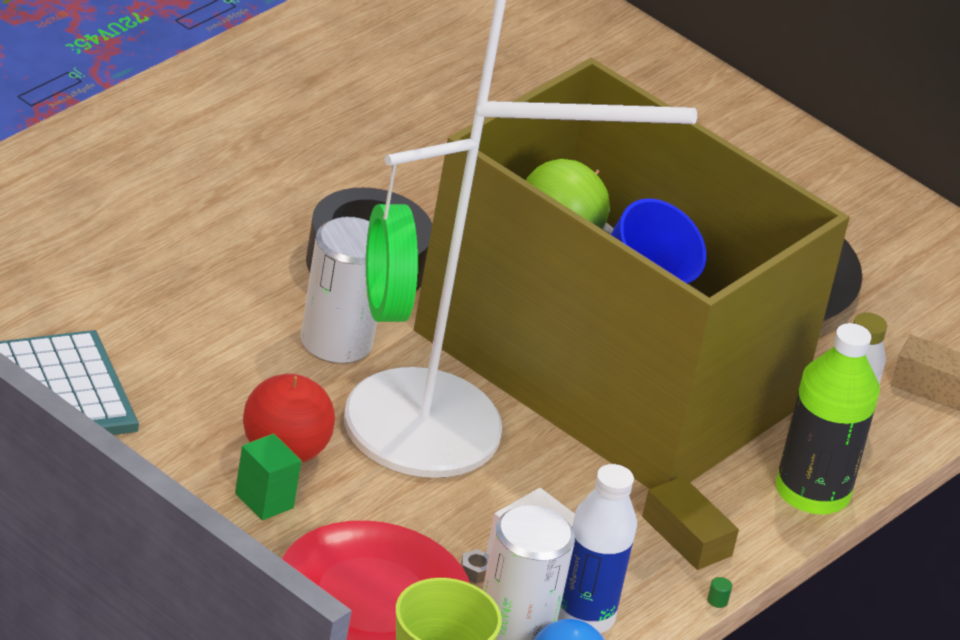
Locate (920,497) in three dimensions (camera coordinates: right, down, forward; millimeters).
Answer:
(398, 160, 3795)

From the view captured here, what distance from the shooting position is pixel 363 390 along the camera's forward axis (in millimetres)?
3734

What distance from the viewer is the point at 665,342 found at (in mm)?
3620

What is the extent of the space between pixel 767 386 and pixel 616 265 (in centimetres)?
21.5

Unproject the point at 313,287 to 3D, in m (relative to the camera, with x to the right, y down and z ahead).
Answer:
(-0.148, -0.029, 3.744)

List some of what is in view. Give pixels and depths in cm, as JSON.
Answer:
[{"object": "block", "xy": [690, 523], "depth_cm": 363.2}]

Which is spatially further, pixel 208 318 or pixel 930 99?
pixel 930 99

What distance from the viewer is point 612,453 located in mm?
3722

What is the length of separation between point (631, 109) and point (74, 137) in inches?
29.04

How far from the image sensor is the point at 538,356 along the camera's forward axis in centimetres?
373.6

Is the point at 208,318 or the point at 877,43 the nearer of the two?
the point at 208,318

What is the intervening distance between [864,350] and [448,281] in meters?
0.36

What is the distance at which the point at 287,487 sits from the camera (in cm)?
359.4

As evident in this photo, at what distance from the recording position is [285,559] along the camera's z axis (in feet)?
11.63

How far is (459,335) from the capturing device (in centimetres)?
379.5

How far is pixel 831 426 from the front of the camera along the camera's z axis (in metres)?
3.65

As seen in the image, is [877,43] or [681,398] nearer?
[681,398]

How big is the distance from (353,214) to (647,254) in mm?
308
